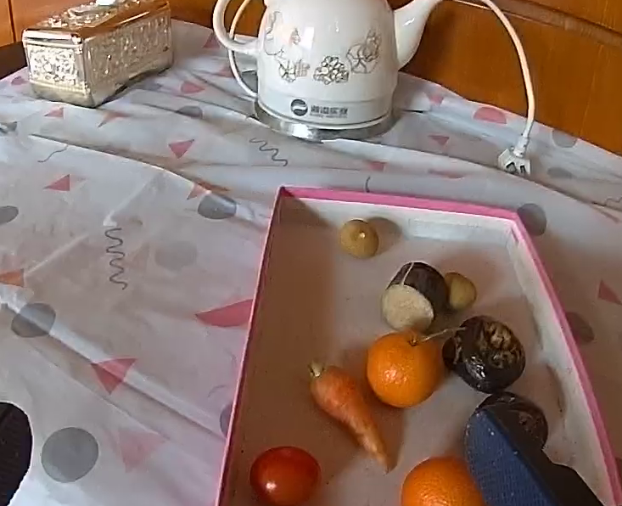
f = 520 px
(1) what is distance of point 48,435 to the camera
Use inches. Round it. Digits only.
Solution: 9
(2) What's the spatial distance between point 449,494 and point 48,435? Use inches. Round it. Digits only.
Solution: 8
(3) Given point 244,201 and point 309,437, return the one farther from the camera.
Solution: point 244,201
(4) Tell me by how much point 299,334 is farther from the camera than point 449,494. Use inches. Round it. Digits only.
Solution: 4
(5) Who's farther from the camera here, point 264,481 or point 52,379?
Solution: point 52,379
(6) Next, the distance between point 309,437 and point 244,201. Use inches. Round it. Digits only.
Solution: 8
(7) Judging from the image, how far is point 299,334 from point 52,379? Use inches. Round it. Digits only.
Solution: 6
